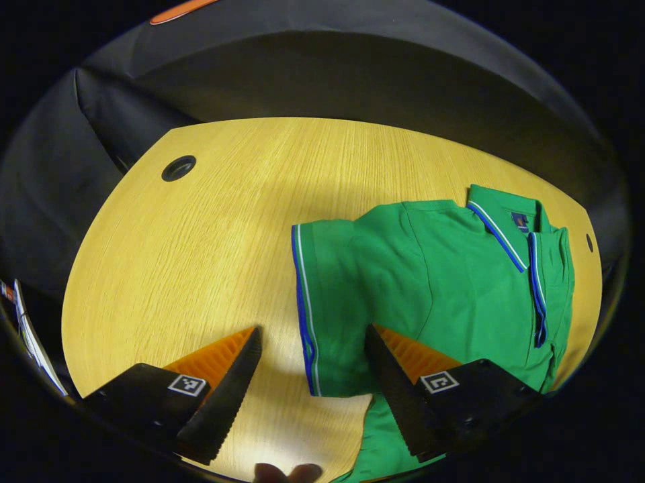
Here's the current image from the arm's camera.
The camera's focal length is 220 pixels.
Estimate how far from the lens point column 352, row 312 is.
14.9 centimeters
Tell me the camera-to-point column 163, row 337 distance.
13.6 centimeters
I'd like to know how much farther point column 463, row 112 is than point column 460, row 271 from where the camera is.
3.5 centimeters
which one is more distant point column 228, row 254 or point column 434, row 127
point column 434, row 127
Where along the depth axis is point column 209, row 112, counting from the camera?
26.6 centimeters
